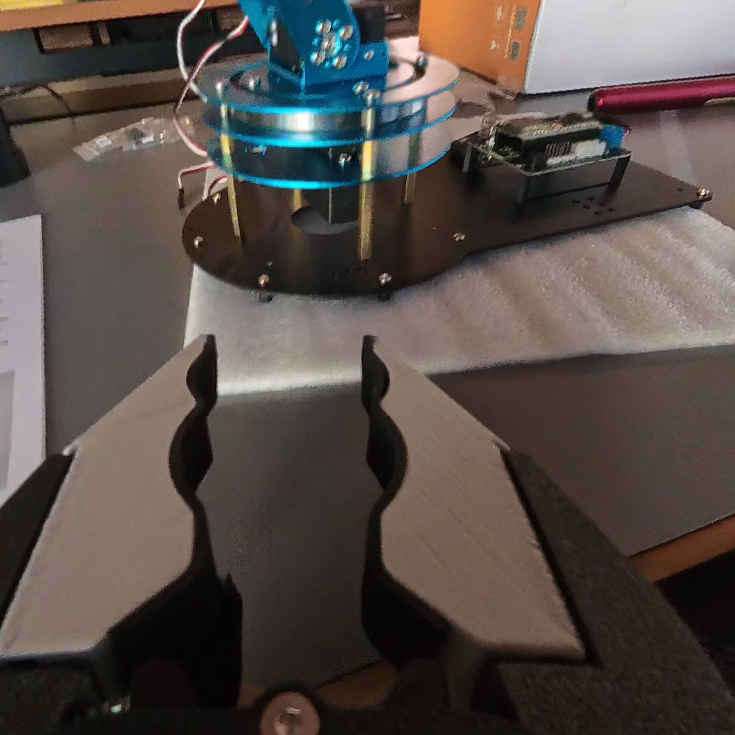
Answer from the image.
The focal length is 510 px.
Operator: 4 centimeters — is the spot at <564, 537> closer than that to the camera? Yes or no?
Robot: no
Operator: 200 centimeters — is the spot at <165, 75> closer than that to the camera? Yes or no?
Robot: yes
Operator: 190 centimeters — is the spot at <240, 48> closer than that to the camera? Yes or no?
Robot: yes
